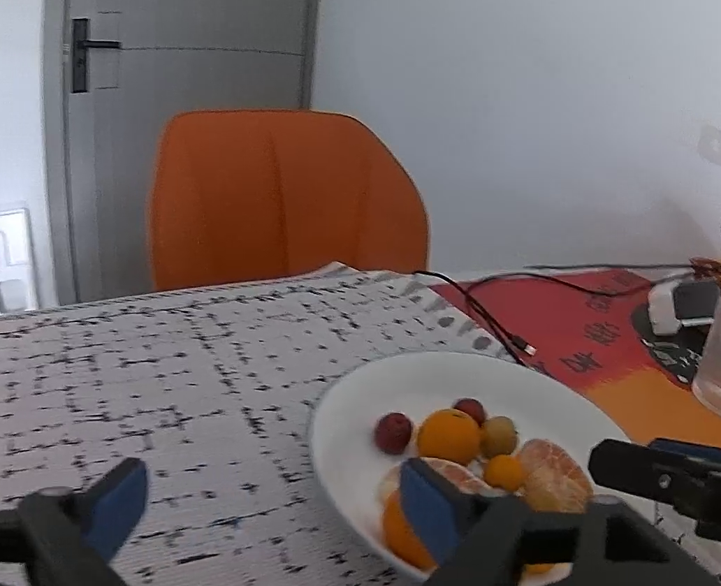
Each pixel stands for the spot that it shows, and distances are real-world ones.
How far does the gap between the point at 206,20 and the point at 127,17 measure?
0.250 metres

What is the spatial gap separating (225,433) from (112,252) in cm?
144.7

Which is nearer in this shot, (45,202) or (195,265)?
(195,265)

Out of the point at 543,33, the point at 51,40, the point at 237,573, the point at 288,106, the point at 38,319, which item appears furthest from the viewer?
the point at 288,106

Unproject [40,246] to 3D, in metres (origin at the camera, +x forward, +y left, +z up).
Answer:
(1.408, 0.993, 0.167)

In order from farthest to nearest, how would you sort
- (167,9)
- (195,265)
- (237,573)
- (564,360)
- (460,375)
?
1. (167,9)
2. (195,265)
3. (564,360)
4. (460,375)
5. (237,573)

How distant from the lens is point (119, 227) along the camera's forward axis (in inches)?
60.09

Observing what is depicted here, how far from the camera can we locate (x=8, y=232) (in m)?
1.316

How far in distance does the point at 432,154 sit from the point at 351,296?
842 mm

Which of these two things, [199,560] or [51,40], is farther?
[51,40]

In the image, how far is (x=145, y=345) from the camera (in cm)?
37.7

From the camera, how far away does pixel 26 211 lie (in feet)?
4.397

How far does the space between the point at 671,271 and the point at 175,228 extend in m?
0.755

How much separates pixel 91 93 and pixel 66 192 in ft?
1.041

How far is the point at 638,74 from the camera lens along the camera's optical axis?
756 millimetres

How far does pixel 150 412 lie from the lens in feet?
1.008

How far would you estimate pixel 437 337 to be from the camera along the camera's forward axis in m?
0.457

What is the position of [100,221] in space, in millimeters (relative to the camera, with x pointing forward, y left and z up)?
(1486, 807, 243)

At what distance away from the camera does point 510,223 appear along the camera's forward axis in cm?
107.9

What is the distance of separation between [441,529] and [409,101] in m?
1.316

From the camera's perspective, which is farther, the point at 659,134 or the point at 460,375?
the point at 659,134

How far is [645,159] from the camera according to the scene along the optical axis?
0.780 m

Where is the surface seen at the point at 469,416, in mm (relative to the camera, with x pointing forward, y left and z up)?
(299, -66, -72)
